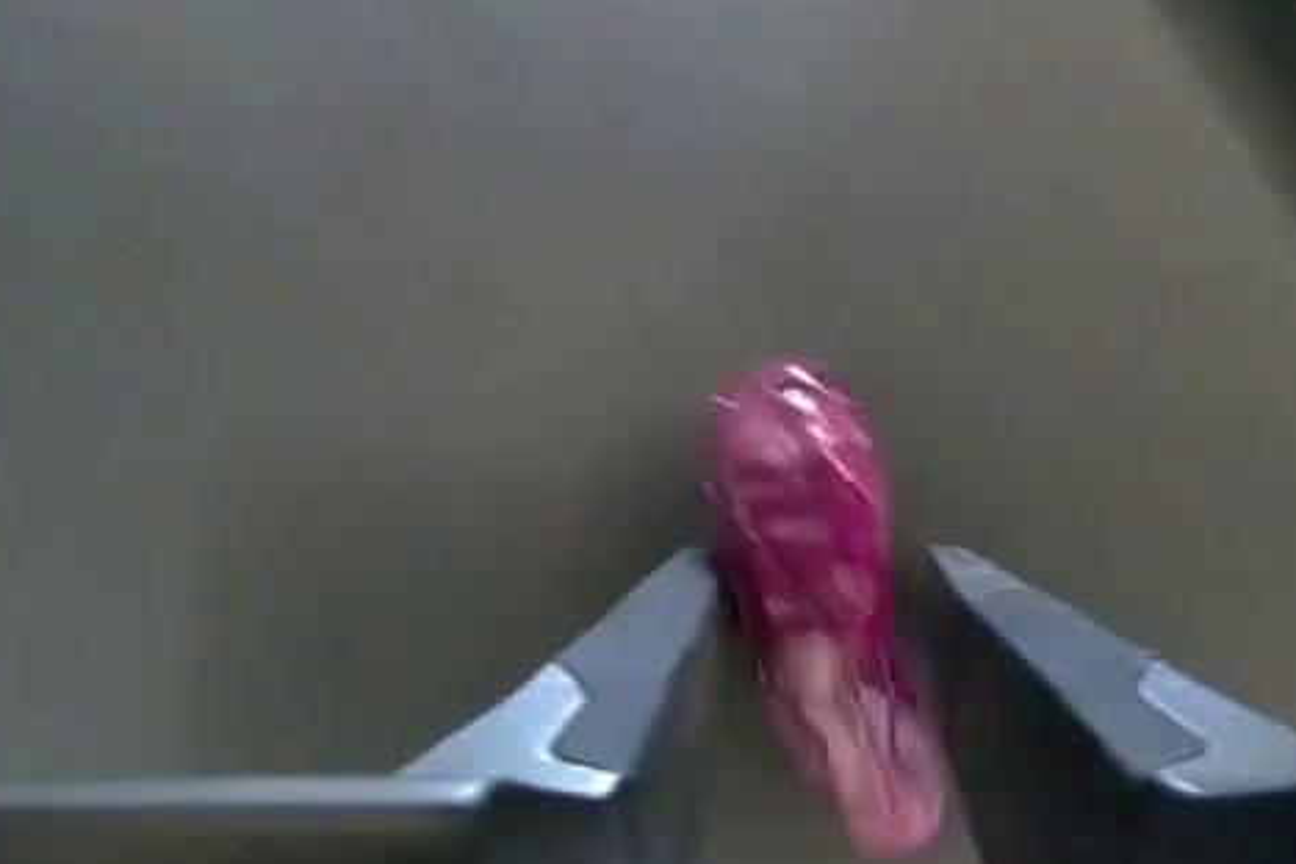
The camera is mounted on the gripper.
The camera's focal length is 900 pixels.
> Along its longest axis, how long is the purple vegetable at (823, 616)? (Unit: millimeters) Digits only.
55
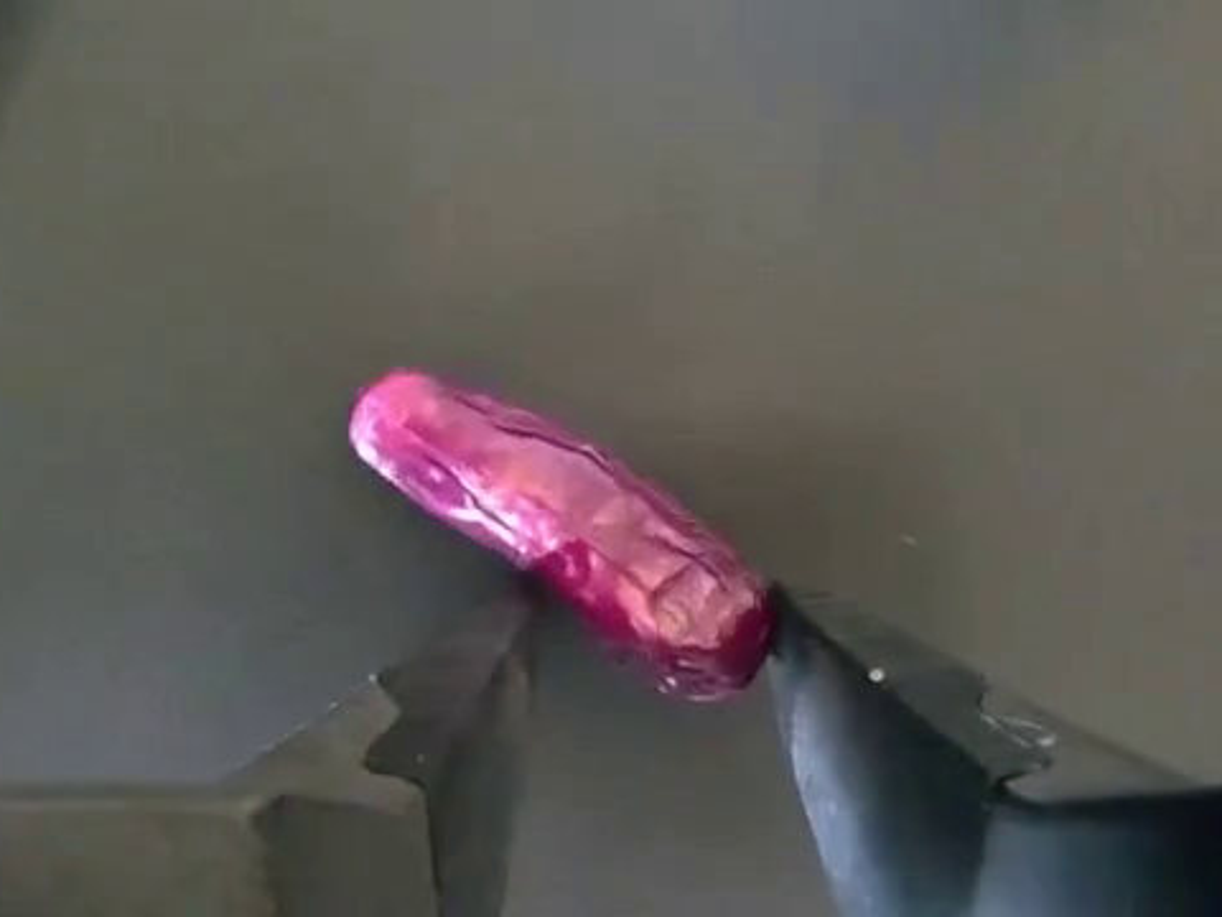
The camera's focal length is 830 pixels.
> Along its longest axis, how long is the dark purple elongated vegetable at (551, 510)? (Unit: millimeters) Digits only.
57
